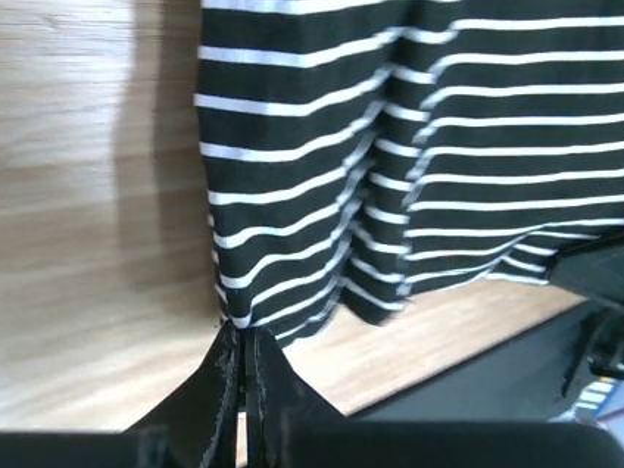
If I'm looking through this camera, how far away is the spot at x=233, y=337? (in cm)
12.7 centimetres
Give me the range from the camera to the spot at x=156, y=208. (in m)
0.141 metres
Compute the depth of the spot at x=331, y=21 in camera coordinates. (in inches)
5.2 inches
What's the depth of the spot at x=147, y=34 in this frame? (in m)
0.121 metres
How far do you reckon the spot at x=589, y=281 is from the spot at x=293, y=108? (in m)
0.152 metres
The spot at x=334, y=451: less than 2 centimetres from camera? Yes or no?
No
